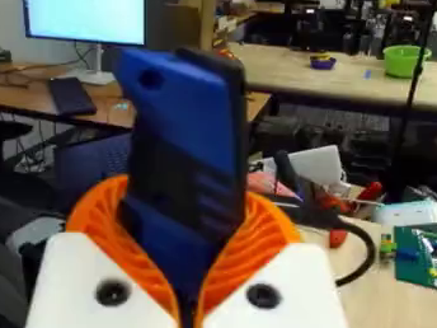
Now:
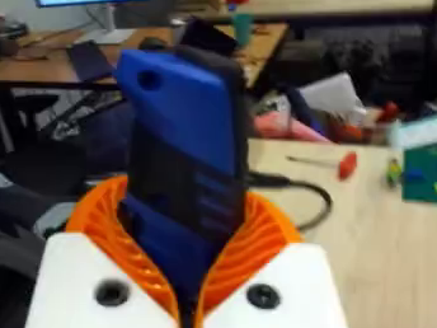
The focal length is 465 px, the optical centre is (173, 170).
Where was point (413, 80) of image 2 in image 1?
[379, 170]
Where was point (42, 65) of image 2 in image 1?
[20, 92]
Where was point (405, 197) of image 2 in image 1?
[398, 276]
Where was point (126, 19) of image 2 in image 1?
[113, 65]
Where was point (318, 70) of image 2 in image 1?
[291, 146]
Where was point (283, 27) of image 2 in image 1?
[268, 96]
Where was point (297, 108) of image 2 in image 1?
[284, 170]
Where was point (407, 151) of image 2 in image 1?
[397, 229]
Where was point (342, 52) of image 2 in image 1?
[315, 133]
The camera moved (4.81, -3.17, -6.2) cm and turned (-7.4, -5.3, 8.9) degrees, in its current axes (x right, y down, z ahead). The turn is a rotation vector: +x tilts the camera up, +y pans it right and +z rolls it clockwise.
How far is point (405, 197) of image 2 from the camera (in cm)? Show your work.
Same point in image 1: (398, 276)
Lens distortion: small
Corrected for the turn = (398, 276) rotated by (7.4, 5.3, -8.9) degrees = (459, 178)
Shift in x = 459 − 405 = 54 px
Pixels from centre = 459 − 173 = 286 px
Depth = (focal length × move right − pixels from centre × move ahead) / shift = (465 × 4.81 − 286 × (-6.2)) / 54 = (2236.65 − (-1773.2)) / 54 = 4009.85 / 54 = 74.3 cm
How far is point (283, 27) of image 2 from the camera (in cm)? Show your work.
Same point in image 1: (268, 96)
Lens distortion: small
Corrected for the turn = (268, 96) rotated by (7.4, 5.3, -8.9) degrees = (299, 12)
Shift in x = 299 − 283 = 16 px
Pixels from centre = 299 − 173 = 126 px
Depth = (focal length × move right − pixels from centre × move ahead) / shift = (465 × 4.81 − 126 × (-6.2)) / 16 = (2236.65 − (-781.2)) / 16 = 3017.85 / 16 = 188.6 cm
